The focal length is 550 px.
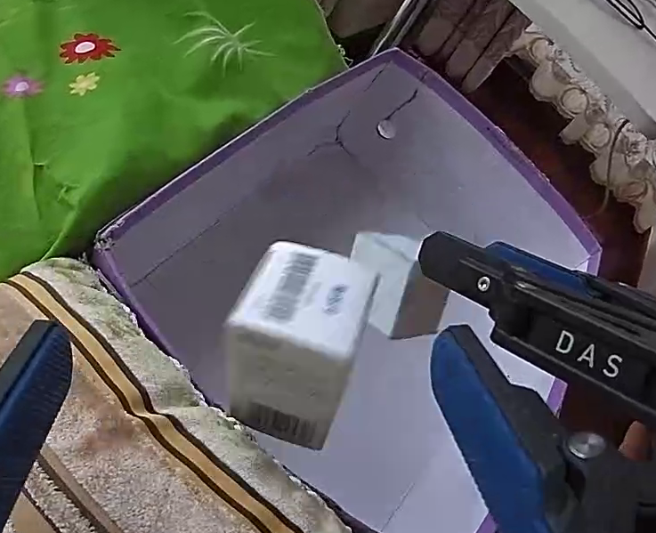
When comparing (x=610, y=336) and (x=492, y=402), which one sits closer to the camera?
(x=492, y=402)

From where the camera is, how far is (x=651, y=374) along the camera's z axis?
4.87 inches

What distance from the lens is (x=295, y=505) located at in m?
0.157

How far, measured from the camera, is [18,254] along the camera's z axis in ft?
0.704

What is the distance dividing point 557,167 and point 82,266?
1.722 metres

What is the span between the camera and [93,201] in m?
0.234

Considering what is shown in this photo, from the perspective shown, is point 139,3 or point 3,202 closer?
point 3,202

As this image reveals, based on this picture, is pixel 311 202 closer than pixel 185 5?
No

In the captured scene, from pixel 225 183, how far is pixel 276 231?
0.084m

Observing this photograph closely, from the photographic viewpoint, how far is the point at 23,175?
22.9 cm

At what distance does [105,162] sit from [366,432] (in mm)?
234

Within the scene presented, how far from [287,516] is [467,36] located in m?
1.520

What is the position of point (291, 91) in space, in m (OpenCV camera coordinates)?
(-0.023, -0.114, 0.344)

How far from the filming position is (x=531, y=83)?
159.4 cm

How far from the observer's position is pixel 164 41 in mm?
311

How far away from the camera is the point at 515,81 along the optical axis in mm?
1629

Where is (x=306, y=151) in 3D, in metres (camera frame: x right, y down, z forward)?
(-0.017, -0.095, 0.451)

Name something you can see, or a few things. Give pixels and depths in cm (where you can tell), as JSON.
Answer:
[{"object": "striped cloth", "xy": [168, 498], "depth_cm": 13.7}, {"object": "white barcoded box", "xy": [299, 349]}, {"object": "purple carton", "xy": [472, 134], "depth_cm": 43.2}]
